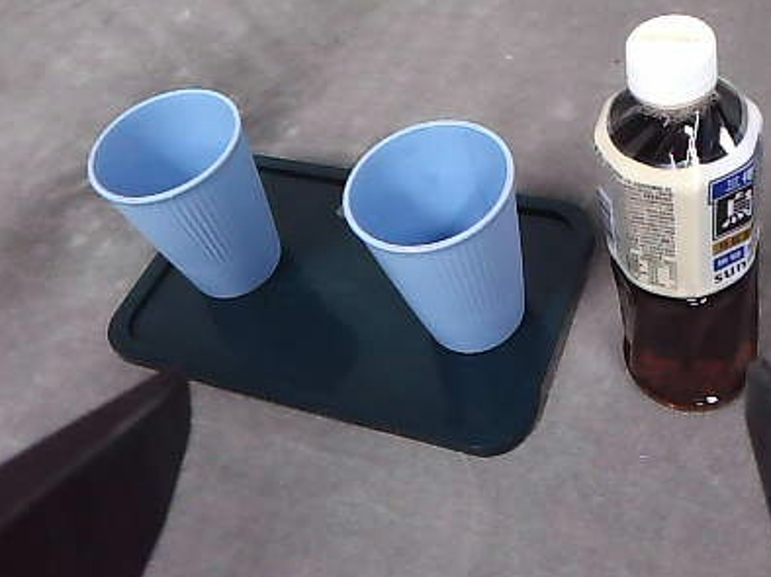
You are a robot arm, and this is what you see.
What's the remaining forward stroke to the bottle @ <680, 133> in centimetres? Format: JSON

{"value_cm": 18.8}

What's the remaining forward stroke to the tray @ <323, 341> in centimetres? Format: JSON

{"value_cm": 32.6}

The bottle @ <680, 133> is to the right of the end effector, true? Format: JSON

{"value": true}

How far across, left or right, is the tray @ <323, 341> from the jaws in centimetres? Format: JSON Positive means right.

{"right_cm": -8.1}

